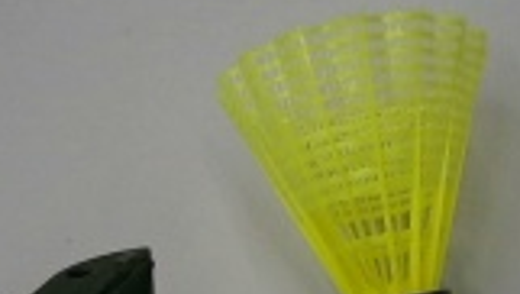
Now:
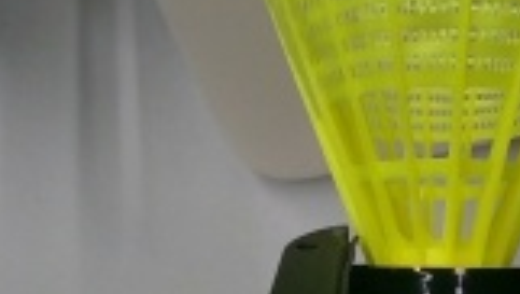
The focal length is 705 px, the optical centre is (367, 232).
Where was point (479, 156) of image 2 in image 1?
moved
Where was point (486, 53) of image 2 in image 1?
moved
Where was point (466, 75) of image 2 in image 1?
moved
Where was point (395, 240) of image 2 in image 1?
moved
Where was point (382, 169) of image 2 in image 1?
moved
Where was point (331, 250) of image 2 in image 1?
on the gripper
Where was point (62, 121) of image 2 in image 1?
out of view
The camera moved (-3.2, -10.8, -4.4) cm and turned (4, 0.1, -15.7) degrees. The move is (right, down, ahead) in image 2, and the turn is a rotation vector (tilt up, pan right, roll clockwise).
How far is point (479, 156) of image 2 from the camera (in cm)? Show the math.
Same point in image 1: it moved, so can't triangulate
Depth by eye ≈ 8.8 cm
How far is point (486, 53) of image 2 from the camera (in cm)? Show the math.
Same point in image 1: it moved, so can't triangulate
Depth by eye ≈ 8.4 cm
